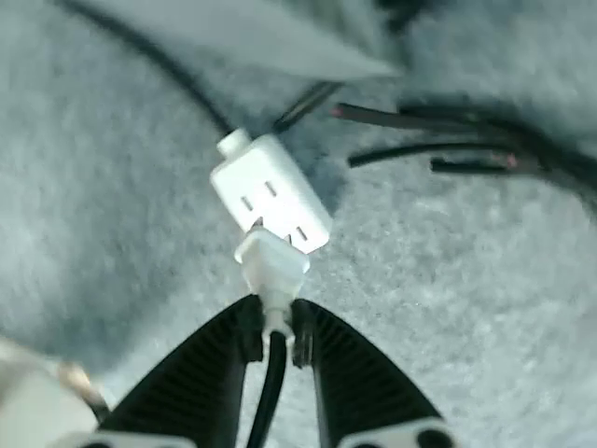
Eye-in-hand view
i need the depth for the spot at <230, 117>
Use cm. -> roughly 17.0 centimeters
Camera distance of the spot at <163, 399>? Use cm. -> roughly 8.4 centimeters
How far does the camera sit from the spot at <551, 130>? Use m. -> roughly 0.168 meters
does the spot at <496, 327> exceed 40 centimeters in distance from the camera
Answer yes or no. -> no
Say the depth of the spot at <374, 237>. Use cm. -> roughly 19.0 centimeters
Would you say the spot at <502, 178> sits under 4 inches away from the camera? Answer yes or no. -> no
